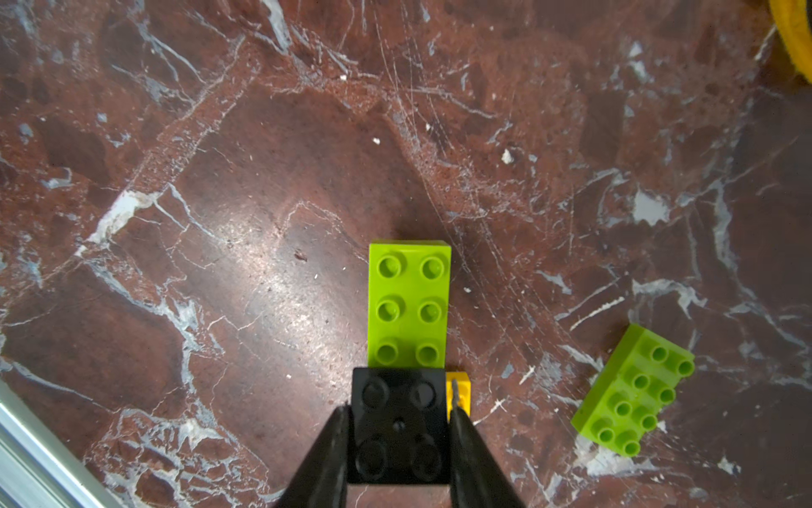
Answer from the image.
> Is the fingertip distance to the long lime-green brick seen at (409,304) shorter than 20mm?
No.
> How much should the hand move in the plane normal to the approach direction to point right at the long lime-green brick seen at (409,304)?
Right by 3mm, then up by 22mm.
